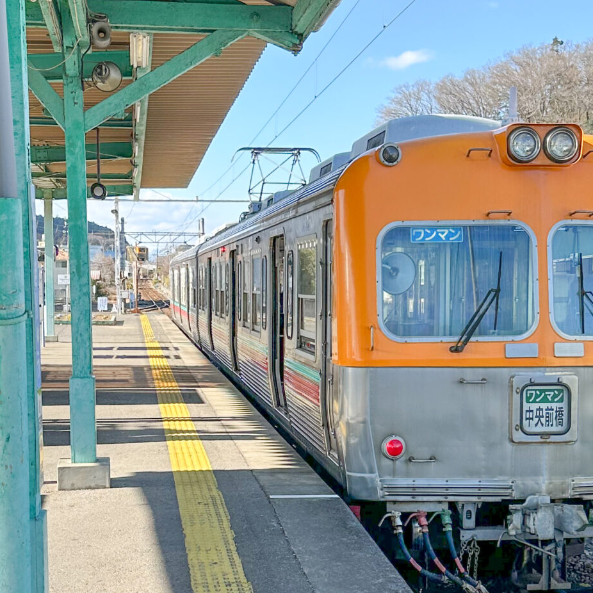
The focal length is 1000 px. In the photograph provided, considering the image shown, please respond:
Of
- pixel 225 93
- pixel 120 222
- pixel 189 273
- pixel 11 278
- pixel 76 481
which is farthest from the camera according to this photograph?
pixel 120 222

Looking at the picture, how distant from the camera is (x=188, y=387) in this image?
14.2 meters

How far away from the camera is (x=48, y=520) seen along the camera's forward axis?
6.66m

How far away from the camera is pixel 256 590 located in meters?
4.97

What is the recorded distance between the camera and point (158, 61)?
10.4 metres

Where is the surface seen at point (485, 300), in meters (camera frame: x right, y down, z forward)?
(1.09, 0.02, 5.73)

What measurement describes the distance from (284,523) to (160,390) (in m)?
7.80

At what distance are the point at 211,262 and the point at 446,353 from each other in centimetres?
1109

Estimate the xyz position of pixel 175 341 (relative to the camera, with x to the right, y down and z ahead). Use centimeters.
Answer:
(-310, 116, 2562)

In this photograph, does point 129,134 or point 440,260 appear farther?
point 129,134

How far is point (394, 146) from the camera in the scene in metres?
5.71

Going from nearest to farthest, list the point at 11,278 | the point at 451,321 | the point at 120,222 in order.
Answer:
the point at 11,278 → the point at 451,321 → the point at 120,222

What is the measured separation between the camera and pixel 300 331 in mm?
7490

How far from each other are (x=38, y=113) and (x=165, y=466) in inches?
297

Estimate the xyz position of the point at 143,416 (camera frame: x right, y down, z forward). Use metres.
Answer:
(-1.70, 1.34, 11.13)

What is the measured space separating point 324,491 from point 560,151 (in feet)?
9.46

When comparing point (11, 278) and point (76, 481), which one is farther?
point (76, 481)

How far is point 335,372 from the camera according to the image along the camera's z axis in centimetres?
600

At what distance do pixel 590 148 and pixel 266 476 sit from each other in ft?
11.3

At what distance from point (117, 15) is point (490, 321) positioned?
371 cm

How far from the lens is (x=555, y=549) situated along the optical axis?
6.03 meters

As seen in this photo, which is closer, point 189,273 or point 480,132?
point 480,132

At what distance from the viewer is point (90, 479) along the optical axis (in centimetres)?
729
